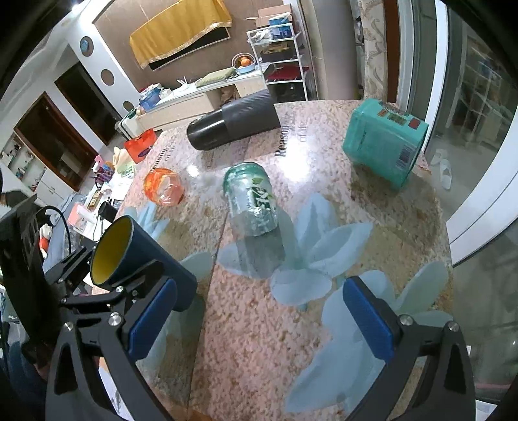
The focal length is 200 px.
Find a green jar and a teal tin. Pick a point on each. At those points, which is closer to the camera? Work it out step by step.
Green jar: at (247, 187), depth: about 22.7 cm
Teal tin: at (384, 139), depth: about 18.0 cm
Compare the depths: 18.0 < 22.7
Answer: teal tin
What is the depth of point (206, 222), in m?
0.30
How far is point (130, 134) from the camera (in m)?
2.14
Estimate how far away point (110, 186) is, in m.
1.08
